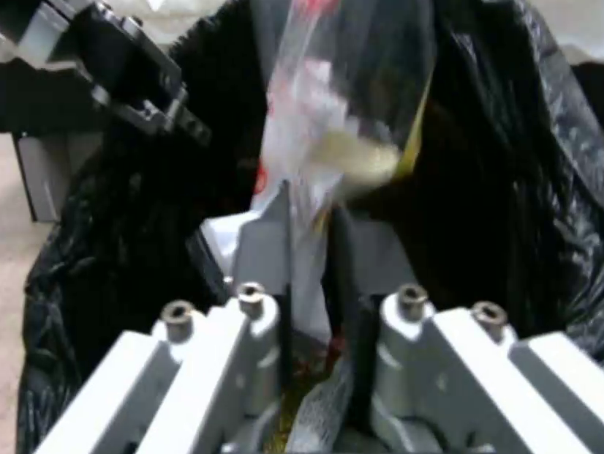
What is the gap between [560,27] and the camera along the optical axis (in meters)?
0.839

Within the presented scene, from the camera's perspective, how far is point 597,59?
0.867m

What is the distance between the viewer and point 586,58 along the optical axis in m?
0.866

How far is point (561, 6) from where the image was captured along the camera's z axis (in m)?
0.825
